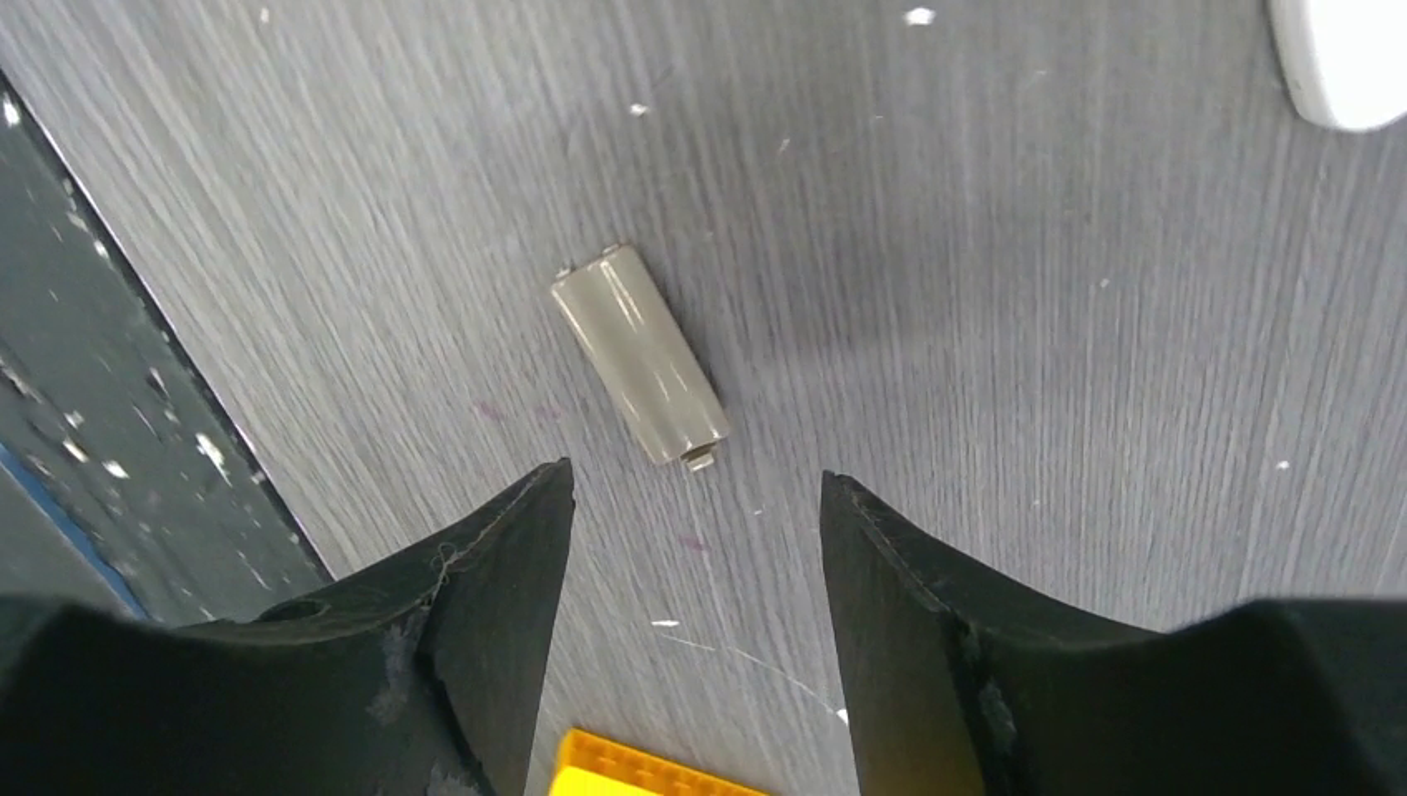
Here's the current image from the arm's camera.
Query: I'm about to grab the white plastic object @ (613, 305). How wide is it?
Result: 2.4 centimetres
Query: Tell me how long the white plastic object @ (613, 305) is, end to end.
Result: 6.3 centimetres
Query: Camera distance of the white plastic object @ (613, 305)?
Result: 17.8 centimetres
